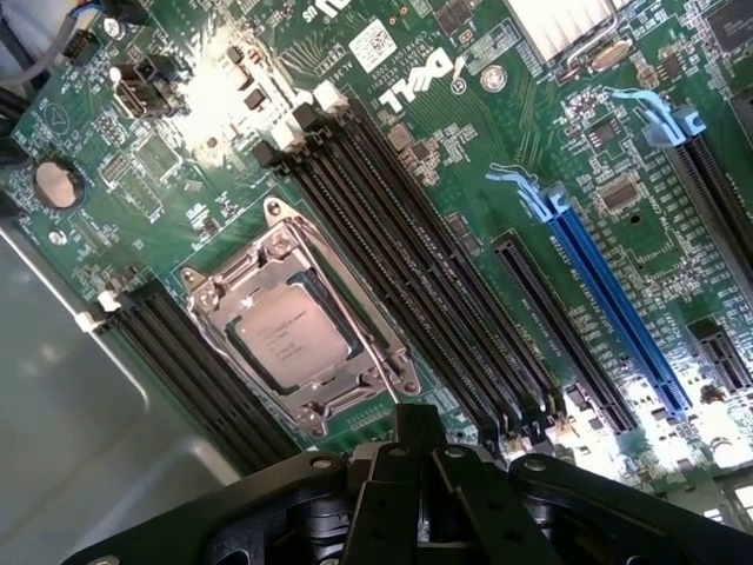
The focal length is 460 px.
Operator: Tell me which of the cpu cover and the small white sticker sits nearer to the lens.
Robot: the small white sticker
